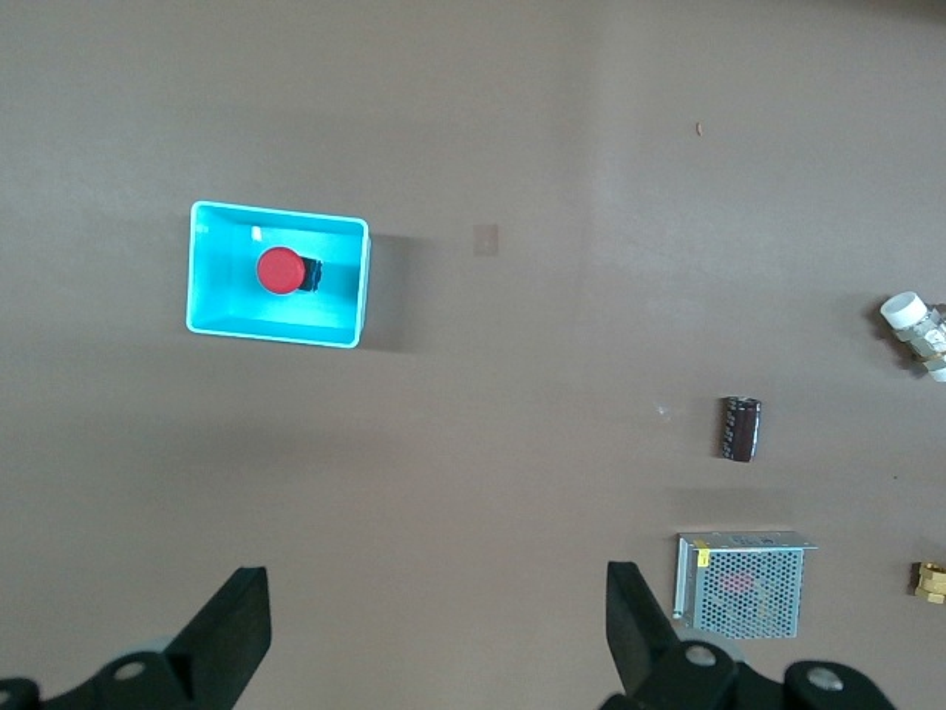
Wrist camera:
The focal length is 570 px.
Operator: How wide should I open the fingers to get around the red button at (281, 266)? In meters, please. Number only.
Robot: 0.038
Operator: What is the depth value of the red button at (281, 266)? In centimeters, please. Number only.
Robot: 46.5
